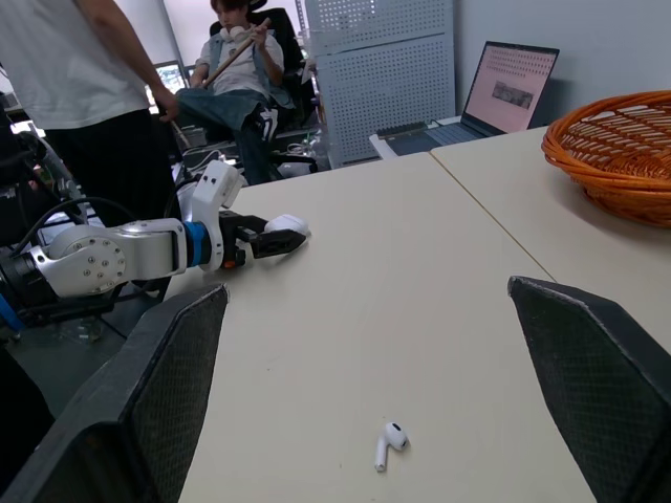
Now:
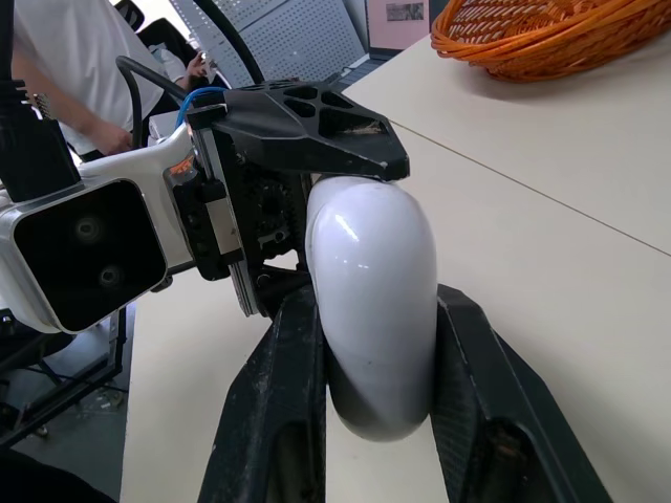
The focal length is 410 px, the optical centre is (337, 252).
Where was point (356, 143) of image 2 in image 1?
moved
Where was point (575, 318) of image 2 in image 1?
hidden
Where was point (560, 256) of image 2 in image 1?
hidden
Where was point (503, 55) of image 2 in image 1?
[613, 187]
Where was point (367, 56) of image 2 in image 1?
[458, 118]
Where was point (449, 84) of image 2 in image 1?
[541, 186]
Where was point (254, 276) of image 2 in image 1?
moved
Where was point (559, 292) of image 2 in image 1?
hidden
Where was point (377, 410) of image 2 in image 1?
moved
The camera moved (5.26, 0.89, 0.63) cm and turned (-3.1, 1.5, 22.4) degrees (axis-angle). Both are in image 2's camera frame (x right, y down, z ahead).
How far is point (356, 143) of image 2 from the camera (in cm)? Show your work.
Same point in image 1: it moved, so can't triangulate
Depth ≈ 8.3 cm
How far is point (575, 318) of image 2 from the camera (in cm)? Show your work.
Same point in image 1: hidden, so can't triangulate
Depth ≈ 24.9 cm
